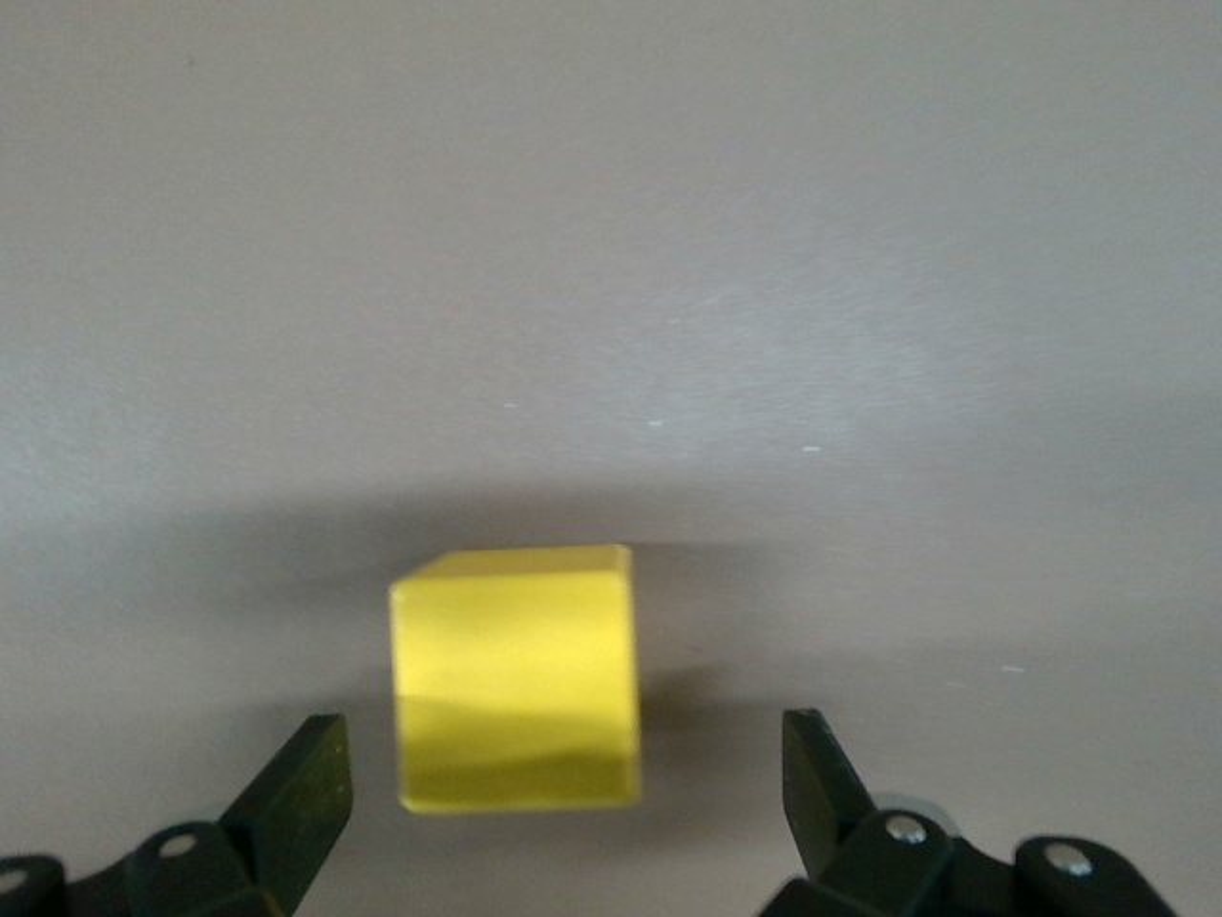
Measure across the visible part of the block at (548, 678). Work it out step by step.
True size ≈ 5.2 cm
Edges: (394, 686), (636, 675)
Size in the image = √((636 - 394)² + (686 - 675)²) = 242 px
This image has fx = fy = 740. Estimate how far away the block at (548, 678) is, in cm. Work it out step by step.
Depth = focal length × true size / size in the image = 740 × 5.2 / 242 = 15.9 cm
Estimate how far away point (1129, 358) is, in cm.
19.3
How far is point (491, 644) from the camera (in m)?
0.15
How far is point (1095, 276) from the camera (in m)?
0.19
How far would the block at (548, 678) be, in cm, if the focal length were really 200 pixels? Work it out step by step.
Depth = focal length × true size / size in the image = 200 × 5.2 / 242 = 4.3 cm
